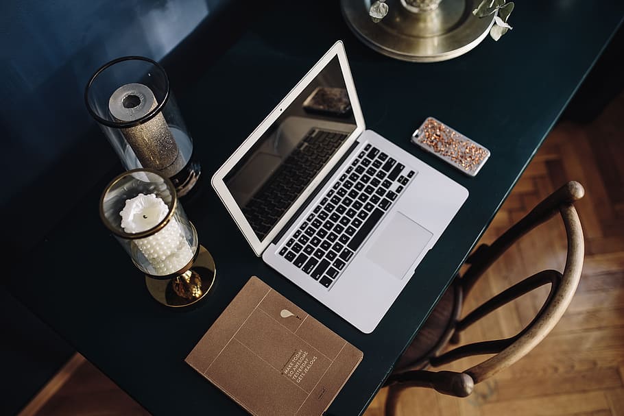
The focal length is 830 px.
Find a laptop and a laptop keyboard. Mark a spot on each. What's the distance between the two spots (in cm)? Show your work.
Laptop: at (335, 197), depth ≈ 141.9 cm
Laptop keyboard: at (347, 216), depth ≈ 140.9 cm
Difference across the image ≈ 3.7 cm
Depth difference = 141.9 - 140.9 = 1.0 cm
Distance = √(difference across the image² + depth difference²) = √(3.7² + 1.0²) = 3.8 cm
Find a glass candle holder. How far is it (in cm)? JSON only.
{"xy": [142, 119], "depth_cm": 127.1}
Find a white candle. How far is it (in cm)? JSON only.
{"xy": [162, 240], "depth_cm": 125.3}
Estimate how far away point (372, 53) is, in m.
1.556
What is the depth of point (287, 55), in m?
1.568
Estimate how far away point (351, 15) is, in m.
1.553
